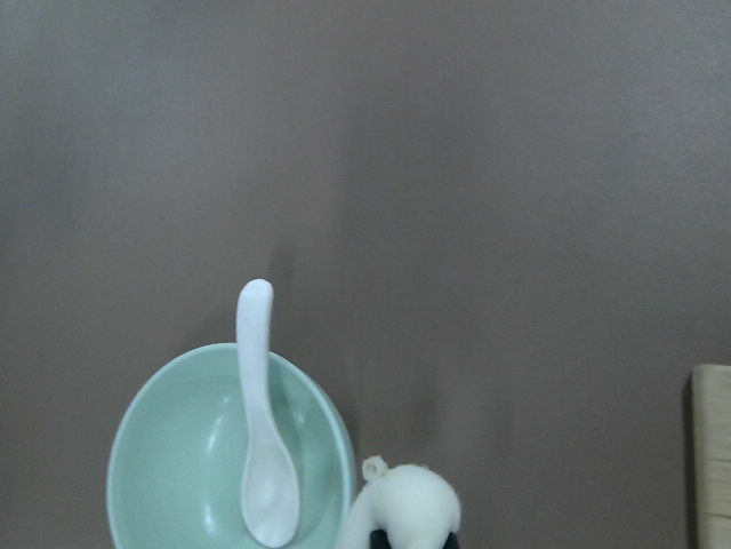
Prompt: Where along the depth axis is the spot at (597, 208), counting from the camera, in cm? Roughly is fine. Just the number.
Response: 28

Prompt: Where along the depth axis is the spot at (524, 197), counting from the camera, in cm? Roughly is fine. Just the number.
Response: 29

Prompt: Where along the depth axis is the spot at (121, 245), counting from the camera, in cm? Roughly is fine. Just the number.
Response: 37

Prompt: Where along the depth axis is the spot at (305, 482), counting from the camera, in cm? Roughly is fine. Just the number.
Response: 28

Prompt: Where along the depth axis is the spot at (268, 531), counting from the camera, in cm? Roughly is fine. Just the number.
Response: 28

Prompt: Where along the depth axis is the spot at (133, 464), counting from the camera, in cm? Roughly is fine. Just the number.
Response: 28

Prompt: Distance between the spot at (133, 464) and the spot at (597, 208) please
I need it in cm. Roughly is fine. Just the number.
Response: 28

